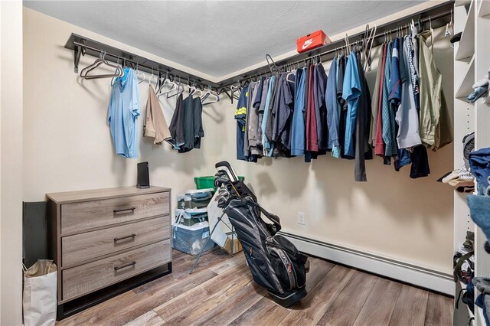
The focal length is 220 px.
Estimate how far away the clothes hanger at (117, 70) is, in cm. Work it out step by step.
Edge pixels: (118, 59), (111, 86)
Actual size: about 25.9 cm
Size in pixels = sqrt((118 - 111)^2 + (86 - 59)^2) = 28 px
Depth = focal length * actual size / size in pixels = 220 * 25.9 / 28 = 203.5 cm
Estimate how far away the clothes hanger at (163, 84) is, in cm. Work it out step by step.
Edge pixels: (165, 75), (165, 94)
Actual size: about 20.5 cm
Size in pixels = 94 - 75 = 19 px
Depth = focal length * actual size / size in pixels = 220 * 20.5 / 19 = 237.4 cm
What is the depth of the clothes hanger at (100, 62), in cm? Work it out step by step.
Edge pixels: (79, 73), (123, 73)
Actual size: about 35.9 cm
Size in pixels = 123 - 79 = 44 px
Depth = focal length * actual size / size in pixels = 220 * 35.9 / 44 = 179.5 cm
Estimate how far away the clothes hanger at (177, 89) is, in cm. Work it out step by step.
Edge pixels: (175, 80), (167, 99)
Actual size: about 22.4 cm
Size in pixels = sqrt((175 - 167)^2 + (99 - 80)^2) = 21 px
Depth = focal length * actual size / size in pixels = 220 * 22.4 / 21 = 234.7 cm
